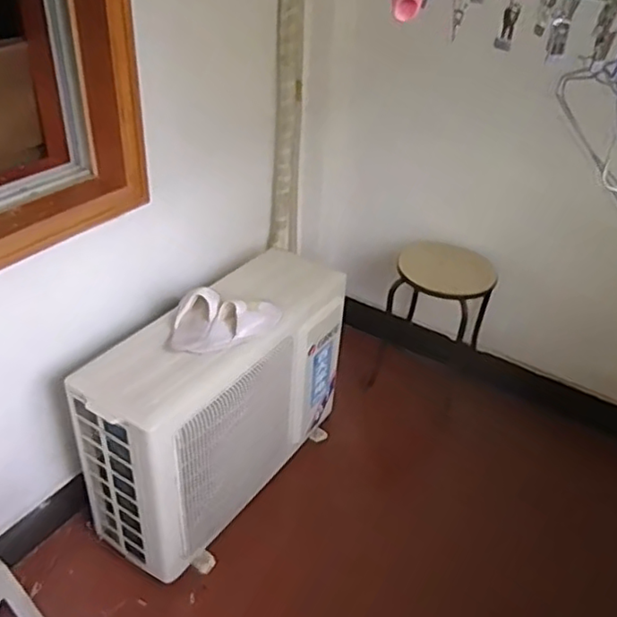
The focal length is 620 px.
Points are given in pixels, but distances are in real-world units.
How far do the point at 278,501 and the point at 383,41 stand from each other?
140.6 centimetres

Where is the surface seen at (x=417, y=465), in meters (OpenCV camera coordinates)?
(0.353, 0.506, 2.007)

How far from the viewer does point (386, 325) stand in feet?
7.094

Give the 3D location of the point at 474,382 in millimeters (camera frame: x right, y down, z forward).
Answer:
(560, 252, 2108)

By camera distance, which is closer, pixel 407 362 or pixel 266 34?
pixel 266 34

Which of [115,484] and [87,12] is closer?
[87,12]

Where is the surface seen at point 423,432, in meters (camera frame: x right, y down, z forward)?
(0.377, 0.410, 2.048)

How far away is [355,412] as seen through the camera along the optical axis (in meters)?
2.073

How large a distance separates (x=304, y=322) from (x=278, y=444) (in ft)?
1.231

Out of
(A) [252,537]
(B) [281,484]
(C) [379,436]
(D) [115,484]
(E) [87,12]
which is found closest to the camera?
(E) [87,12]

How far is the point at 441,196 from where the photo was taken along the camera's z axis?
2.081m

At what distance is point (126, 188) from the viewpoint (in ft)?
4.679

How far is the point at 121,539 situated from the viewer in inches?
58.85

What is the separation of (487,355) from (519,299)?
222 mm

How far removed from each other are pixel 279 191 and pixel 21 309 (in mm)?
878

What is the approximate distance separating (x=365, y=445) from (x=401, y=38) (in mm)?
1275

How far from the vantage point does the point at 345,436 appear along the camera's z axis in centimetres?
202.4

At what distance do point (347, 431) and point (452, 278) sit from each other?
23.66 inches

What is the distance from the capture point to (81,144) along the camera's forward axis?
1455mm

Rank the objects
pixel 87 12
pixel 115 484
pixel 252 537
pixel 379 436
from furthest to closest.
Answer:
pixel 379 436 > pixel 252 537 > pixel 115 484 > pixel 87 12

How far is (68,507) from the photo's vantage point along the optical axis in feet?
5.296

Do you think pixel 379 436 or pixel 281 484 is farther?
pixel 379 436

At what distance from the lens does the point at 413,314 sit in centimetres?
220.0
